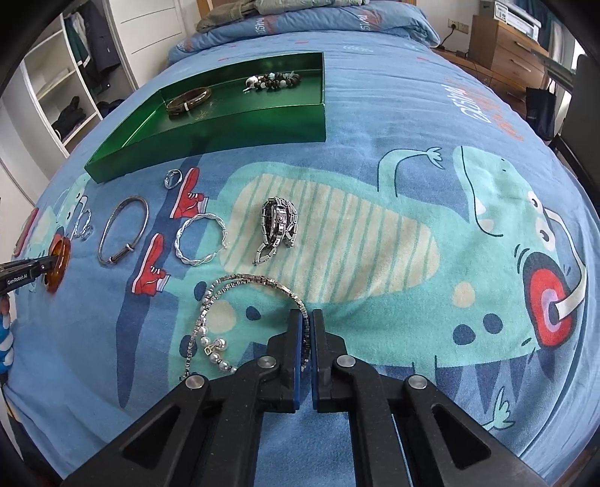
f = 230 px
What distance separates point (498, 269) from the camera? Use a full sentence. The distance from the camera to point (498, 269) comes out to 10.7 cm.
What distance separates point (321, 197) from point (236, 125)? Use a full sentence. The estimated distance from point (236, 125) to point (321, 197) is 9.6 cm.
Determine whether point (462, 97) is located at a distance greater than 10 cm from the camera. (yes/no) yes
